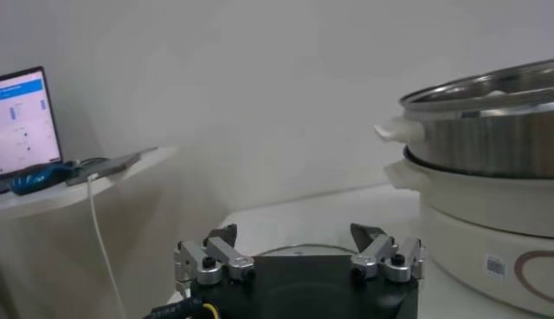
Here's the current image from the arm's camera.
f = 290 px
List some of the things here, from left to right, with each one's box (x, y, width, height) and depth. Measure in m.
laptop: [0, 67, 62, 114], 0.672 m
blue object: [10, 164, 64, 31], 0.425 m
white electric steamer pot: [376, 61, 178, 255], 0.257 m

